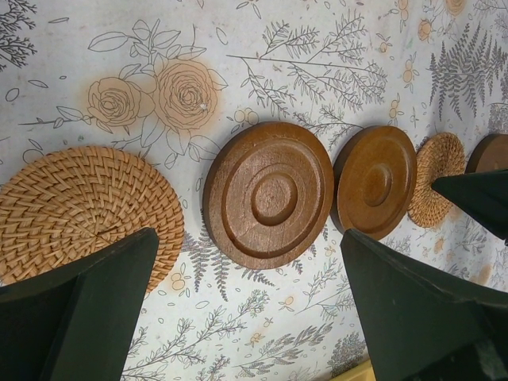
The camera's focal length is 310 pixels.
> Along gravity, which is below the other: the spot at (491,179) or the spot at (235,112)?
spot at (235,112)
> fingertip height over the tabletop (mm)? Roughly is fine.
67
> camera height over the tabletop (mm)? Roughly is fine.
188
